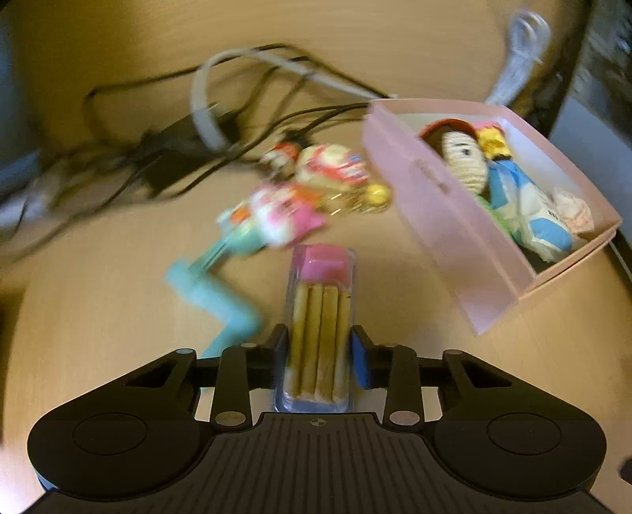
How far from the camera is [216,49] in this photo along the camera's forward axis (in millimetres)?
224

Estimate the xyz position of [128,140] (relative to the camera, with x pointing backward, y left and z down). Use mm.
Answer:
(-267, 219, -140)

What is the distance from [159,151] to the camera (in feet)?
0.73

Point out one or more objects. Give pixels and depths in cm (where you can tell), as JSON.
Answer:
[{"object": "power adapter", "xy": [177, 158]}, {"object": "pink cap", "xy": [325, 265], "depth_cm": 15.7}, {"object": "teal toy", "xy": [213, 284], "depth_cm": 17.3}, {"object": "pink box", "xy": [446, 221], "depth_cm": 17.5}]

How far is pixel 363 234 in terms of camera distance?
22.0cm

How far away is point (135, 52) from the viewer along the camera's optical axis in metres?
0.19

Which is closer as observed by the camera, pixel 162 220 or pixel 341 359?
pixel 341 359

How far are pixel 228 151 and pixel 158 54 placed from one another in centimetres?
14.0

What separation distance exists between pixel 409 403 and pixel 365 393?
0.282ft

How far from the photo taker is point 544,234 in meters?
0.17

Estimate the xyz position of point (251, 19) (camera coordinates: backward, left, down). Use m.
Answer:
(-0.209, 0.066, -0.235)

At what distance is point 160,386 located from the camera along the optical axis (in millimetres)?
74

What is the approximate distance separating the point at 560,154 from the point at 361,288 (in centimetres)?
26.8

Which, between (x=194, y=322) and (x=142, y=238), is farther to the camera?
(x=142, y=238)

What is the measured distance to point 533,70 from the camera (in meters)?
0.26

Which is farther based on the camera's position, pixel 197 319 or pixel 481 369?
pixel 197 319

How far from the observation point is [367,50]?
262 millimetres

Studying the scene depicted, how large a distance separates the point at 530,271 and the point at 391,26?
29.1 centimetres
